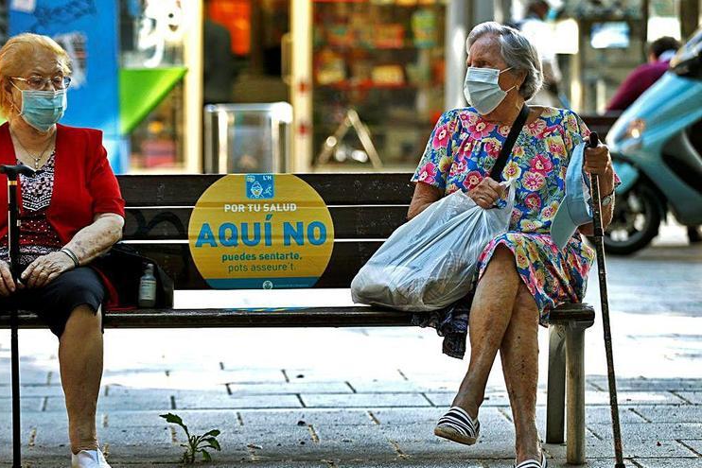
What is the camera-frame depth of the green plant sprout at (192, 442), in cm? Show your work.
Edges: (159, 415), (218, 437)
True span across the view ≈ 20.5 cm
Span in pixels = sqrt((218 - 159)^2 + (437 - 415)^2) = 63 px
Focal length ≈ 3000 px
Depth = focal length * true span / span in pixels = 3000 * 20.5 / 63 = 976.2 cm
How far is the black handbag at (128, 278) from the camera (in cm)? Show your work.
Edges: (92, 264), (173, 305)
True span across the view ≈ 29.6 cm
Span in pixels = sqrt((173 - 92)^2 + (305 - 264)^2) = 91 px
Depth = focal length * true span / span in pixels = 3000 * 29.6 / 91 = 975.8 cm
